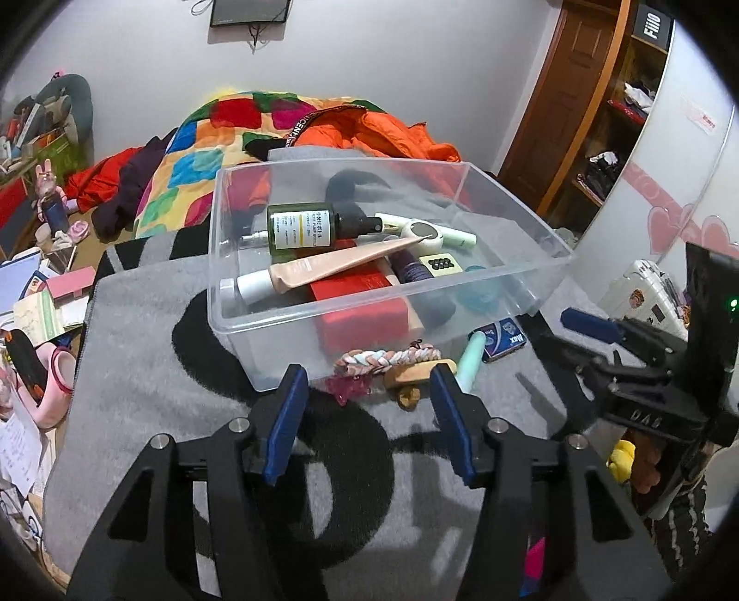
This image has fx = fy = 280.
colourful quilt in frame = Yep.
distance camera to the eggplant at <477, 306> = No eggplant visible.
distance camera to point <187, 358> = 15.4cm.
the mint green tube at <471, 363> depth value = 16.6cm.
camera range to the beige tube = 19.3cm.
